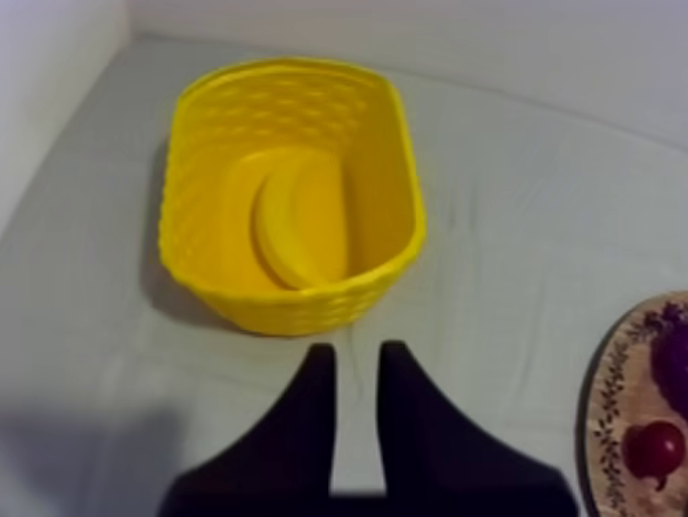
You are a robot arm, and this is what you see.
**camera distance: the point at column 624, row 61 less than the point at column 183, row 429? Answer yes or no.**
No

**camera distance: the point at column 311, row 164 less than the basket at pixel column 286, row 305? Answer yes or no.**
No

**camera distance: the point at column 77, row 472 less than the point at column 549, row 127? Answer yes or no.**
Yes

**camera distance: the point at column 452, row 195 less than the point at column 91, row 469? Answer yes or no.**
No

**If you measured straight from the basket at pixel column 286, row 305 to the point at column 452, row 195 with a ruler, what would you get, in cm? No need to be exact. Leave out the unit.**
26

